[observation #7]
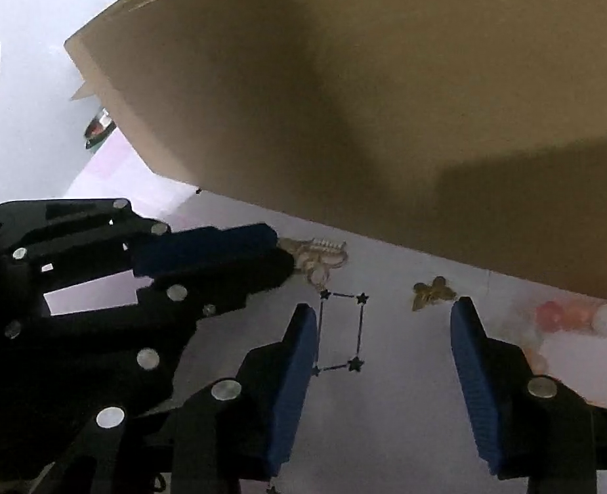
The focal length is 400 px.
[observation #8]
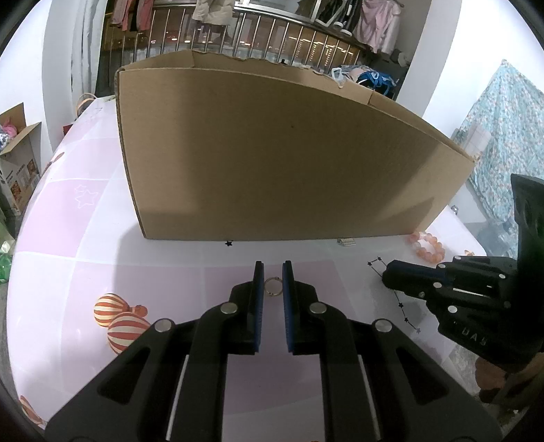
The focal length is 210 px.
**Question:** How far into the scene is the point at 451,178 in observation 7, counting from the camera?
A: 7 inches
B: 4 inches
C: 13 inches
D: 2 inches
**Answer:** B

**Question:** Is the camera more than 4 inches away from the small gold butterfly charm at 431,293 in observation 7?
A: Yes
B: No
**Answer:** A

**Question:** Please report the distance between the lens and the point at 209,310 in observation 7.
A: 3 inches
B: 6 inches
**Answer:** B

